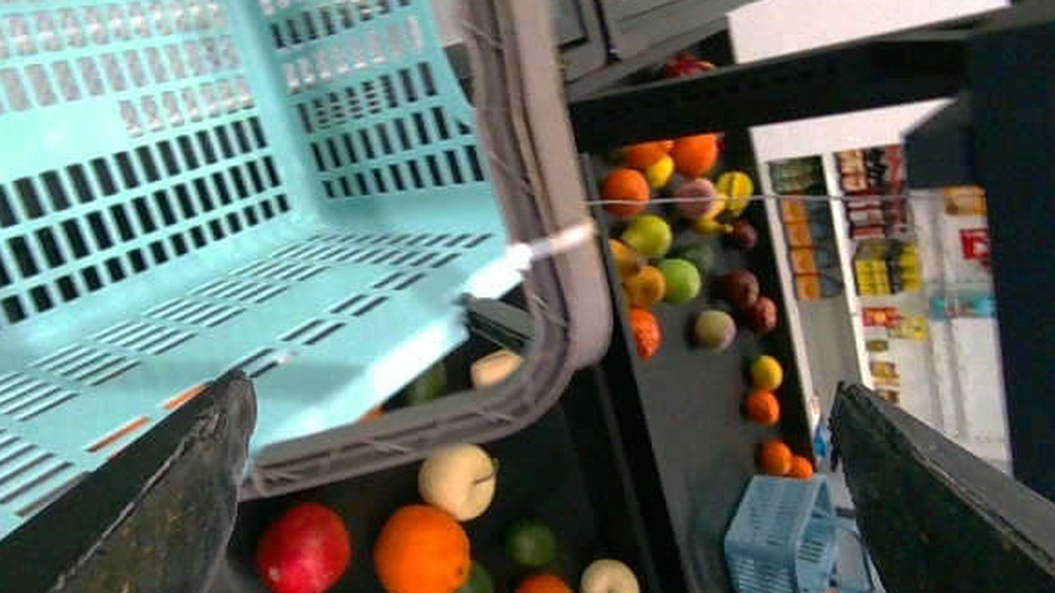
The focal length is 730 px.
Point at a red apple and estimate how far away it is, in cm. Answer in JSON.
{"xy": [303, 550], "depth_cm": 62.0}
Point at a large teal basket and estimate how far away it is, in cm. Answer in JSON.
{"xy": [194, 152], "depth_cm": 45.4}
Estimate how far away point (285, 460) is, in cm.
22.4
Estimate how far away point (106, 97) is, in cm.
41.5
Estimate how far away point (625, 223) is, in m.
1.169
